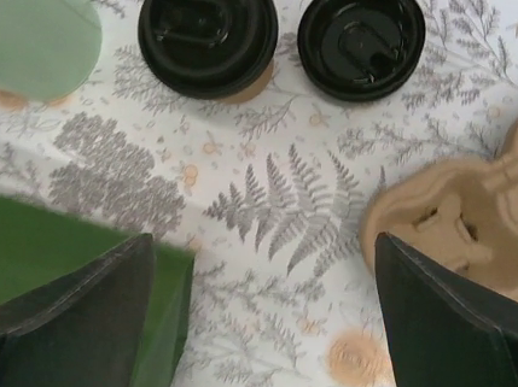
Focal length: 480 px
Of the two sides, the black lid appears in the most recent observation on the right.
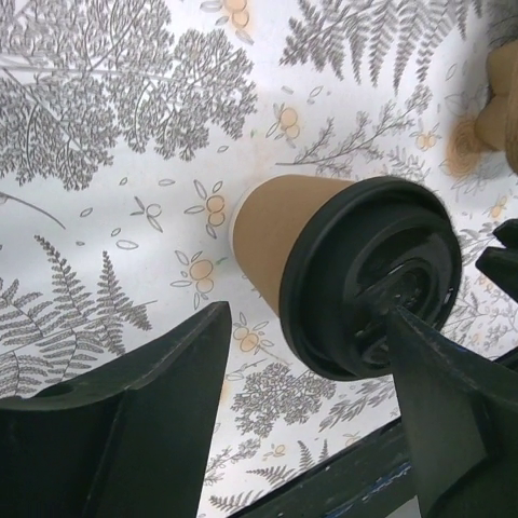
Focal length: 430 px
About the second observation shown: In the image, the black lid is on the right.
